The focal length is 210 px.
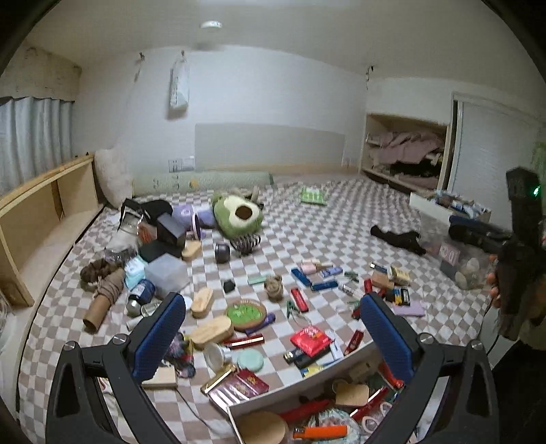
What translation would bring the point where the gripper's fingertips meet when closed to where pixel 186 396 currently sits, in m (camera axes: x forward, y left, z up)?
(0.125, 0.142, -0.235)

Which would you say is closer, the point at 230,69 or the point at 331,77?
the point at 230,69

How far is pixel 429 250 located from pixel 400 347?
87.8 centimetres

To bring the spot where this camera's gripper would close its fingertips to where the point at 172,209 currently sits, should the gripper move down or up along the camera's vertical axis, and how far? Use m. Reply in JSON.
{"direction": "up", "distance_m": 0.135}

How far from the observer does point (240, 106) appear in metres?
1.158

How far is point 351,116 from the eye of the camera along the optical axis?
1465 millimetres

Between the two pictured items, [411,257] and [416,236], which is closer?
[411,257]

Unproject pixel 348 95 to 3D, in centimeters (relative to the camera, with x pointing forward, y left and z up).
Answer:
(136.0, -63.6, 114.9)

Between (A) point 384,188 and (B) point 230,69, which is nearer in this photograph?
(B) point 230,69

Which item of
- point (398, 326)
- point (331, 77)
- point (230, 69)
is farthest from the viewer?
point (331, 77)

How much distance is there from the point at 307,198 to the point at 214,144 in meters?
0.687

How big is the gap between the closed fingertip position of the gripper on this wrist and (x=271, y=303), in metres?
0.388

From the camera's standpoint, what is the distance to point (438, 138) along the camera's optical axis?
3.357 feet

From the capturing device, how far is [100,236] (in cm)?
62.8

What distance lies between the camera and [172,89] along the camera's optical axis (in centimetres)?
88.1

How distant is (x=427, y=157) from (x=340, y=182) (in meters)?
0.700

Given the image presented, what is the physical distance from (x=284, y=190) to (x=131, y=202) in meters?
0.867

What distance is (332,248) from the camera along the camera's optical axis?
2.427ft

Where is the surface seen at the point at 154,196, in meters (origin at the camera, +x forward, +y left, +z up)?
(1.038, 0.653, 0.216)

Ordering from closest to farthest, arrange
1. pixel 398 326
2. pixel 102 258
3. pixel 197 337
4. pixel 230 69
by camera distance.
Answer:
pixel 398 326 → pixel 197 337 → pixel 102 258 → pixel 230 69

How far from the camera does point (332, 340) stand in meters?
0.383

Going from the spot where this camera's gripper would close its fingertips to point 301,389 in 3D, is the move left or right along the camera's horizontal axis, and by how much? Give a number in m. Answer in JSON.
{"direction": "right", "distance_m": 0.046}

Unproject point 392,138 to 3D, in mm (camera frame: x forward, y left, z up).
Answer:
(1349, -968, 777)

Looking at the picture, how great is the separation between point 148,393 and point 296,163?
5.064ft

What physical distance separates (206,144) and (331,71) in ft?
3.677

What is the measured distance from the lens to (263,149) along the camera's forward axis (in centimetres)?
135.6

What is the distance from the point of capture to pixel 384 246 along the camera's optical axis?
754mm
